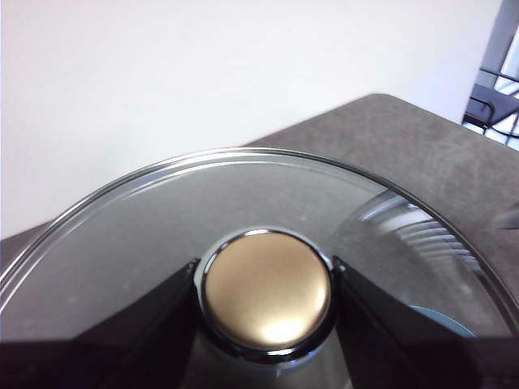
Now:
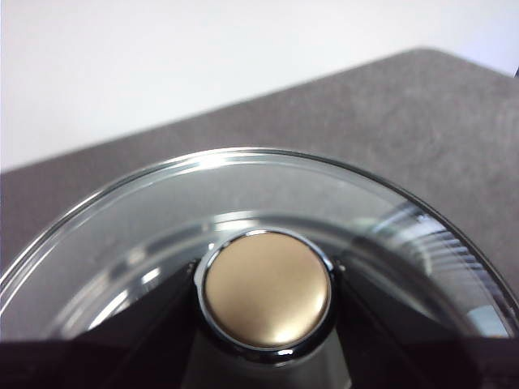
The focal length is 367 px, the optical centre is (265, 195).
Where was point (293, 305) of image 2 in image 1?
moved
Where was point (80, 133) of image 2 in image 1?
hidden
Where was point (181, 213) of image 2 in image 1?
hidden
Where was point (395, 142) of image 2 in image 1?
hidden
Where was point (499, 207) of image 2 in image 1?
hidden
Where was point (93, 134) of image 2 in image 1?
hidden
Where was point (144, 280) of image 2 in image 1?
hidden
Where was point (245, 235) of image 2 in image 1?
moved
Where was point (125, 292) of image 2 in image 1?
hidden
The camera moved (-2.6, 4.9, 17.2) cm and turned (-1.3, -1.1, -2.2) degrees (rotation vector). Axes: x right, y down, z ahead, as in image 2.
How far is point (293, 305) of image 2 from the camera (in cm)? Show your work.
Match in image 1: it moved, so can't triangulate
Depth by eye ~ 9.6 cm
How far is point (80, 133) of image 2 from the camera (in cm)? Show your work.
Match in image 1: hidden, so can't triangulate
Depth by eye ~ 57.4 cm
